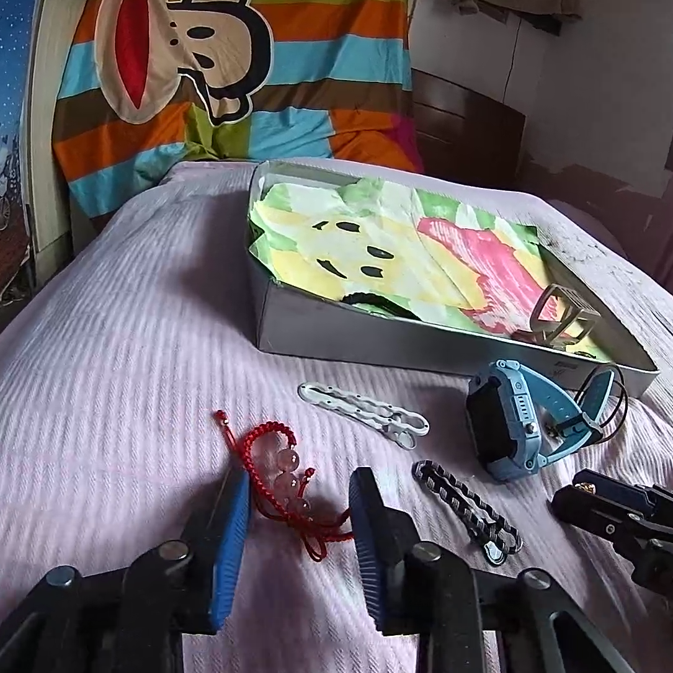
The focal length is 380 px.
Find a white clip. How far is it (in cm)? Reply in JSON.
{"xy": [399, 423], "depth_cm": 15.4}
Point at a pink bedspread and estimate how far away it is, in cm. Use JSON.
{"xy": [75, 446], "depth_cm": 10.3}
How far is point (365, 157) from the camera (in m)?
1.09
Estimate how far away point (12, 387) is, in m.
0.12
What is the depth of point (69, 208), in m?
1.08
